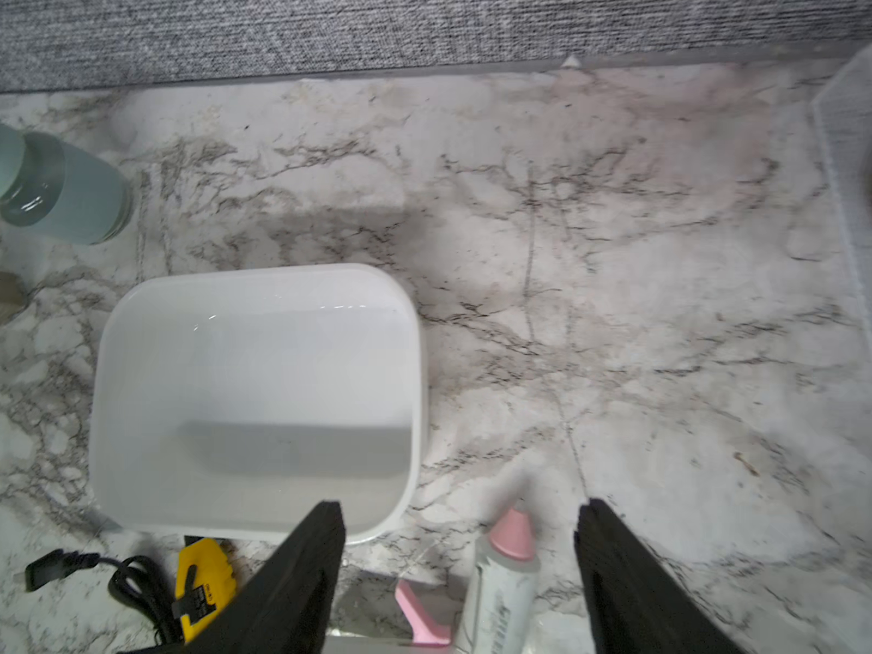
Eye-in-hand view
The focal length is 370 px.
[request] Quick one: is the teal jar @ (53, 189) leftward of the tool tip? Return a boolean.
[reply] True
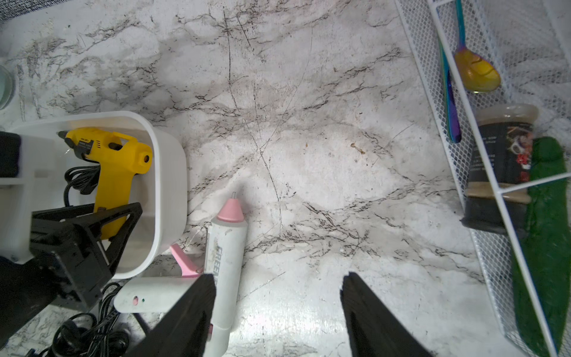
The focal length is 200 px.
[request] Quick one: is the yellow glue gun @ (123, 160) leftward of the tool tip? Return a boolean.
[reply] True
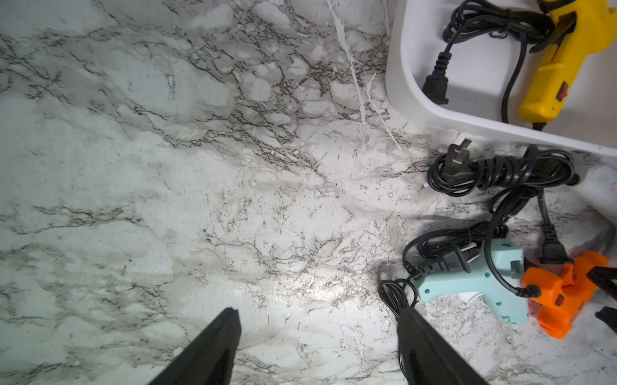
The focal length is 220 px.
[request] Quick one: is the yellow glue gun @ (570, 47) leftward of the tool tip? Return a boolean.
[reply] False
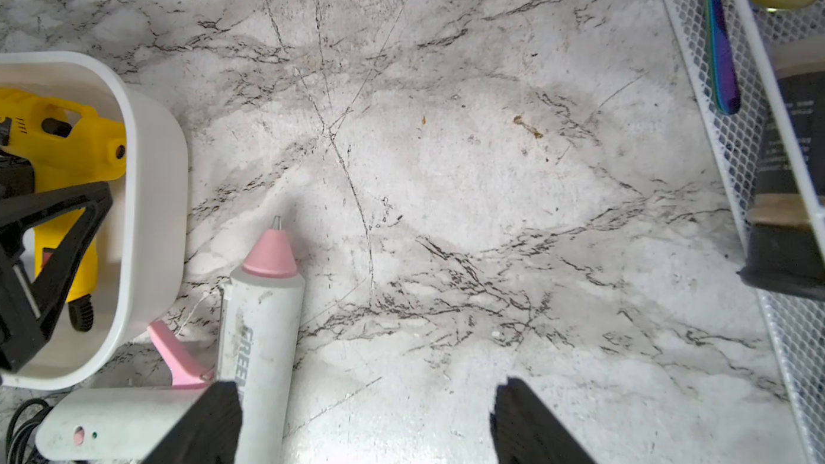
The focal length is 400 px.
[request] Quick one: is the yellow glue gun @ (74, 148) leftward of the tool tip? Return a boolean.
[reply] True
